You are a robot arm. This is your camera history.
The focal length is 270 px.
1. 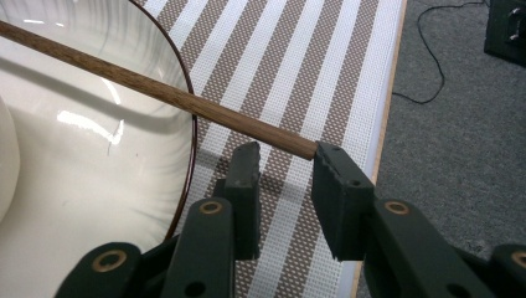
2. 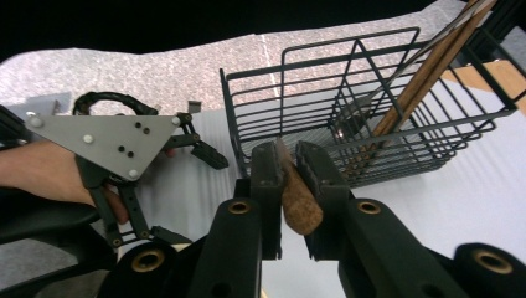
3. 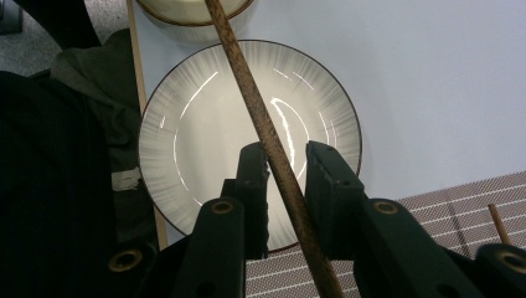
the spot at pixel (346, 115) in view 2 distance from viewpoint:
0.274m
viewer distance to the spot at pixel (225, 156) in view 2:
0.301m
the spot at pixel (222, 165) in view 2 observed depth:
0.301m
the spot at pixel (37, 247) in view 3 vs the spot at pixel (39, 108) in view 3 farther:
the spot at pixel (39, 108) in view 3
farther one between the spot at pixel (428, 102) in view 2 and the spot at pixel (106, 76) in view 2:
the spot at pixel (106, 76) in view 2
